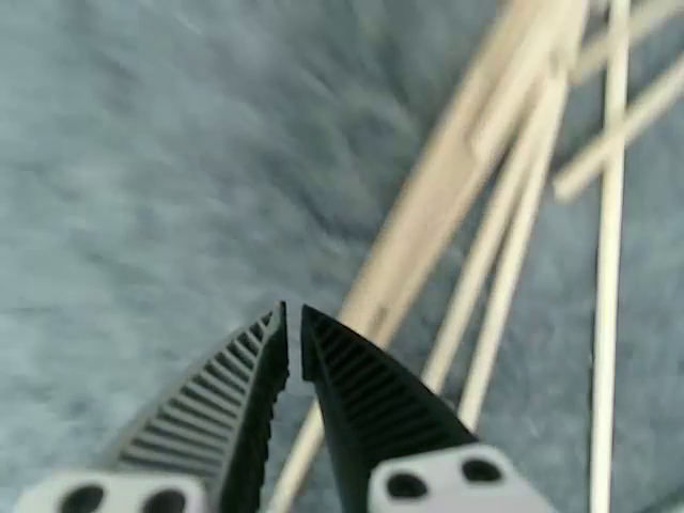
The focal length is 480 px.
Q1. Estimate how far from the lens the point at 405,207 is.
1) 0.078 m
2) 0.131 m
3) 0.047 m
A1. 2

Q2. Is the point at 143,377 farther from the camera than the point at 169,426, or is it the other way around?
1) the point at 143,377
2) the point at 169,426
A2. 1

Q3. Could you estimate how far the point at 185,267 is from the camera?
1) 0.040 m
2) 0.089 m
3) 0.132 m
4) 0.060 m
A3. 3

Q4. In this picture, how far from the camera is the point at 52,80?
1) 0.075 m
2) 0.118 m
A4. 2

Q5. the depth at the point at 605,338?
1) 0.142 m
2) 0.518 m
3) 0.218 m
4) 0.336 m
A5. 1

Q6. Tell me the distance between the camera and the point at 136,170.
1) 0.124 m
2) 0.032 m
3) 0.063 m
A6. 1

